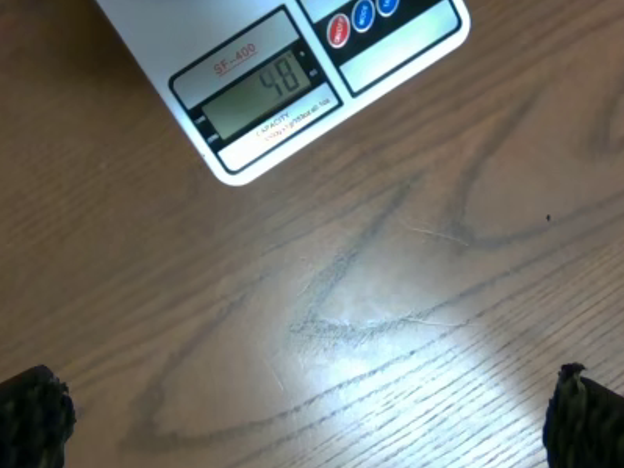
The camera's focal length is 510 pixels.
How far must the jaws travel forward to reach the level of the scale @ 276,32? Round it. 19 centimetres
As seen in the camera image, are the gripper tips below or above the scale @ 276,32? below
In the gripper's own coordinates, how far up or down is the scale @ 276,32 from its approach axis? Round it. up: 5 centimetres
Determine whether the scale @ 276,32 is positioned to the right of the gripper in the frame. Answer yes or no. no
